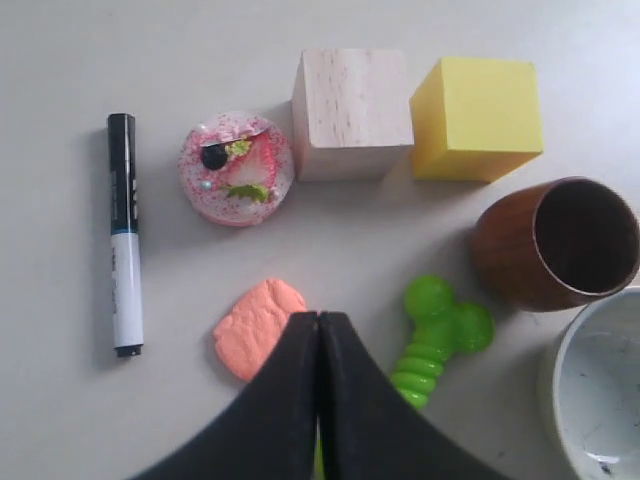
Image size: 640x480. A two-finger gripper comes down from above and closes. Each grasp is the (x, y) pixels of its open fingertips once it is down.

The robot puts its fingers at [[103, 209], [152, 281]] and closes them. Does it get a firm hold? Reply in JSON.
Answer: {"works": false, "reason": "slips"}

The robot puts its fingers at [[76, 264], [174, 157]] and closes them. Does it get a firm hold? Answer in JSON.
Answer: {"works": false, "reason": "blocked"}

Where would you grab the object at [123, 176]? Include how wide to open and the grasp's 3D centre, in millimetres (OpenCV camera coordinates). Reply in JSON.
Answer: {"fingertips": [[94, 234], [159, 229]], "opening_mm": 37, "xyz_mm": [-115, 9, 299]}

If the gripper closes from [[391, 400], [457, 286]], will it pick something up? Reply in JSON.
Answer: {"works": true}

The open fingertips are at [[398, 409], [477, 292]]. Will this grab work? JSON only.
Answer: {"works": true}

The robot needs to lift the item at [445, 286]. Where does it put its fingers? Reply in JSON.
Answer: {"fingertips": [[399, 410], [457, 281]]}

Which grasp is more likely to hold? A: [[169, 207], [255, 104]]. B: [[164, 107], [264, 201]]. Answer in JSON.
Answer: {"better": "A", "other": "finger_hits_object"}

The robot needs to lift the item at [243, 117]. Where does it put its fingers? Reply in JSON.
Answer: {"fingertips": [[176, 141], [298, 198]]}

